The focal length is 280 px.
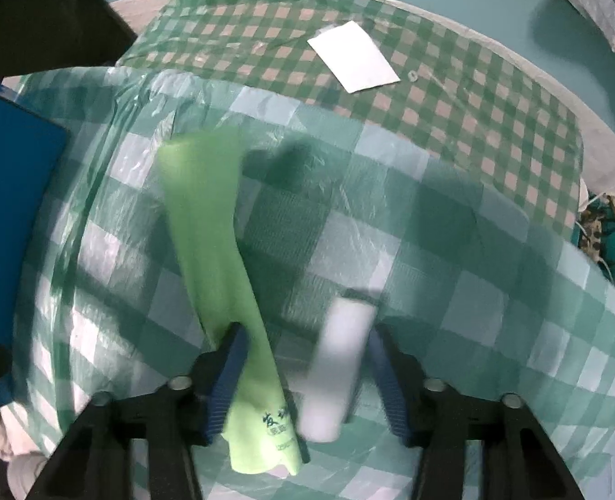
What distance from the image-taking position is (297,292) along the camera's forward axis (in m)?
0.127

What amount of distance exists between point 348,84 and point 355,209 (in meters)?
0.434

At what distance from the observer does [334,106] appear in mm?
452

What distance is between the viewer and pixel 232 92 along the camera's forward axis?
0.437 feet

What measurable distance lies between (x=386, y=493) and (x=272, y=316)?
133 mm

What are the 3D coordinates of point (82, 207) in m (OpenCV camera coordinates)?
(-0.147, -0.030, 0.138)

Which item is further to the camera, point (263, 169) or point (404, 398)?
point (263, 169)

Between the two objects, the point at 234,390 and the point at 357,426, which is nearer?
the point at 234,390

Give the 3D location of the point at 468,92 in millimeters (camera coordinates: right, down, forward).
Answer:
(336, -332, 447)

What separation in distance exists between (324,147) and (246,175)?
40 millimetres

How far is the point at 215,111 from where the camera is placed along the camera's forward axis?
0.133 m

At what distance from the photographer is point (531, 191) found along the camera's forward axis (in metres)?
0.430

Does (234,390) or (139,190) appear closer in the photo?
(234,390)

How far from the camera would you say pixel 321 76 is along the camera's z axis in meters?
0.465

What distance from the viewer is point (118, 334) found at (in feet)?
0.435

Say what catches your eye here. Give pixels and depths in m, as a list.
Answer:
- light green cloth [213, 257]: 0.118 m
- white foam roll [341, 366]: 0.114 m

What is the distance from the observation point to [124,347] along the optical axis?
0.433 ft

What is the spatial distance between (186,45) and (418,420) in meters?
0.772
